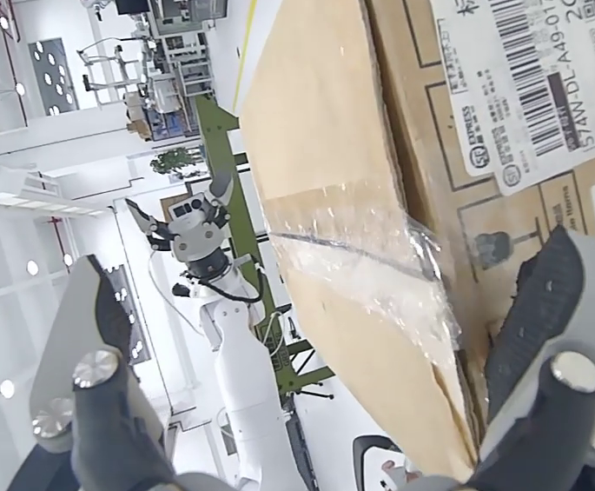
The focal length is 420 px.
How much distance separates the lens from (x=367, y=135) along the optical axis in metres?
0.132

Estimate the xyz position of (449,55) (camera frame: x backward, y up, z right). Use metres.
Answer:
(-0.114, 0.055, 0.044)

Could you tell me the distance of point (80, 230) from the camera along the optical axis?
7.419 metres

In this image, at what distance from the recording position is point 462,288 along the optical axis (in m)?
0.120

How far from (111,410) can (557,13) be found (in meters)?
0.163

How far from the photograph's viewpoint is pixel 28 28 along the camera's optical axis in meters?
6.093

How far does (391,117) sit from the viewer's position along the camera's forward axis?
0.122 m

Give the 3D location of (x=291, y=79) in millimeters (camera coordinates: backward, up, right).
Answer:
(-198, 80, -3)

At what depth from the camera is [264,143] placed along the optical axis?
0.313 meters

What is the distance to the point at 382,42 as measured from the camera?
0.369 ft

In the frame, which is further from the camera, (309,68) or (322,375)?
(322,375)

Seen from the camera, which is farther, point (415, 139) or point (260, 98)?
point (260, 98)

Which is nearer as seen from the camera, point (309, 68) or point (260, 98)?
point (309, 68)

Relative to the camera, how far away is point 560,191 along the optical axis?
4.90 inches

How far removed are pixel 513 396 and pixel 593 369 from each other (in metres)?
0.015

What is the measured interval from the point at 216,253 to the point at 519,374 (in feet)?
1.812

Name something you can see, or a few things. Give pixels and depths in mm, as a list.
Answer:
- shipping labels (571,52): 122 mm

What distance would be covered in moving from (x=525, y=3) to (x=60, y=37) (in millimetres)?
7574
